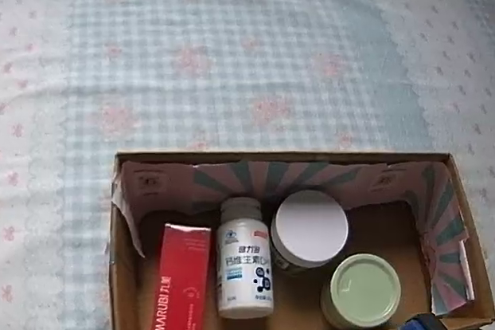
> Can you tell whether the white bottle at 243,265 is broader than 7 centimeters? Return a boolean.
false
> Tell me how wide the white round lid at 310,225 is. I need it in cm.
6.8
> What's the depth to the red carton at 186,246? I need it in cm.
41.9
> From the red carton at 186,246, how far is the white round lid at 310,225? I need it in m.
0.111
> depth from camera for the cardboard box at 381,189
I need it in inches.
18.0
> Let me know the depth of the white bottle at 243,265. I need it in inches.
16.1
